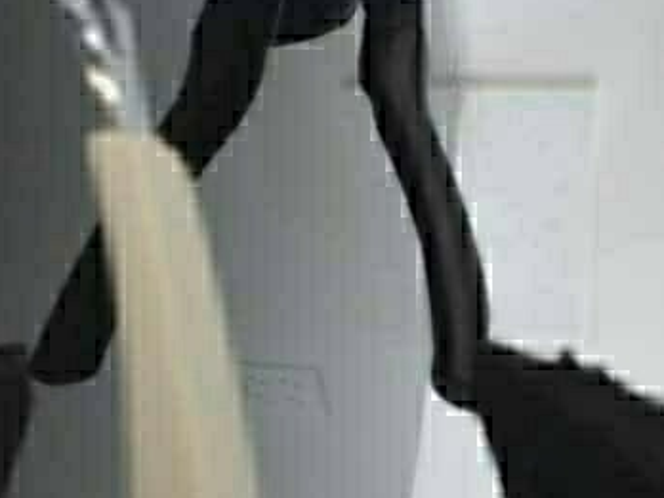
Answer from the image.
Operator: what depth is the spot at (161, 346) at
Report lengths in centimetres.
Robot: 13.7 cm
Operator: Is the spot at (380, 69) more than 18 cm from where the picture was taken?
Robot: Yes
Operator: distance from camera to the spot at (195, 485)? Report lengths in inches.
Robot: 5.3 in
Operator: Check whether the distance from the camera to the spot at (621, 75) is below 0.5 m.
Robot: No
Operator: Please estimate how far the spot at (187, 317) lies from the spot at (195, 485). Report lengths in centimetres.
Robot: 1.9 cm
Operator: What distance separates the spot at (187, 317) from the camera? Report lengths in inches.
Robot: 5.6 in
